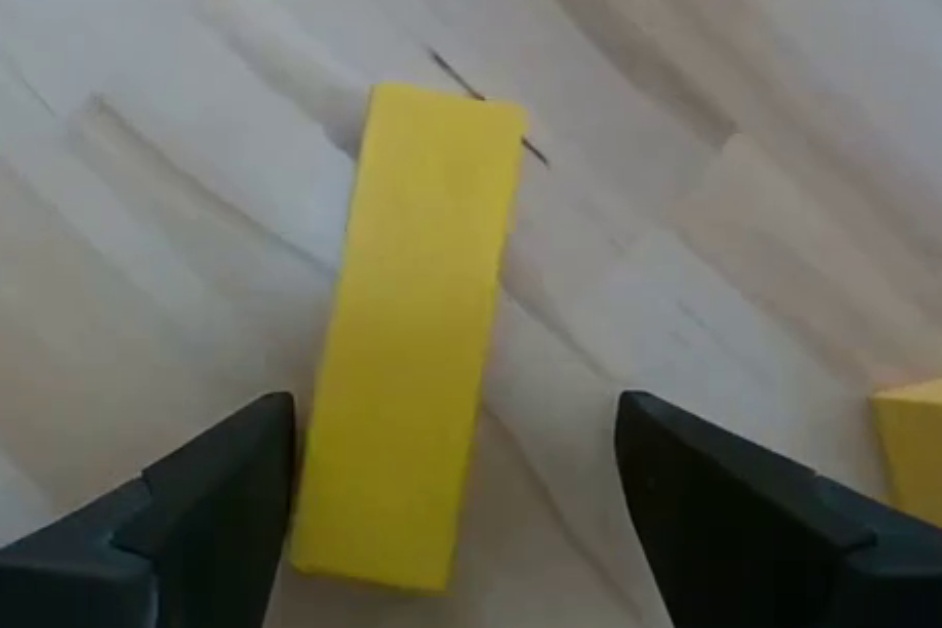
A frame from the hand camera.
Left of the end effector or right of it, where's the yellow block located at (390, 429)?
Compared with the jaws, the yellow block located at (390, 429) is off to the left.
